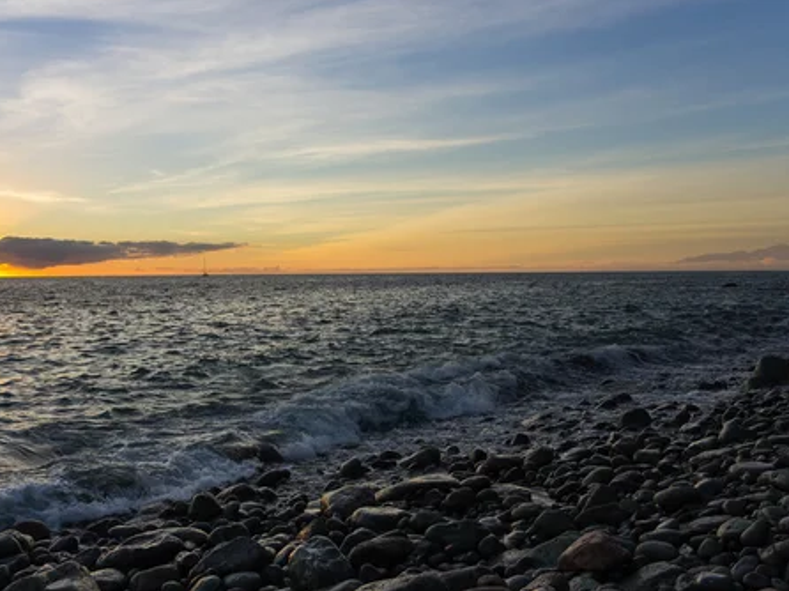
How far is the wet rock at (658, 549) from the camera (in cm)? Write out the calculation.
Endpoints: (634, 551), (677, 551)
Real size ≈ 37.6 cm
Apparent size = 677 - 634 = 43 px
Focal length ≈ 700 px
Distance from the camera = focal length * real size / apparent size = 700 * 37.6 / 43 = 612.1 cm
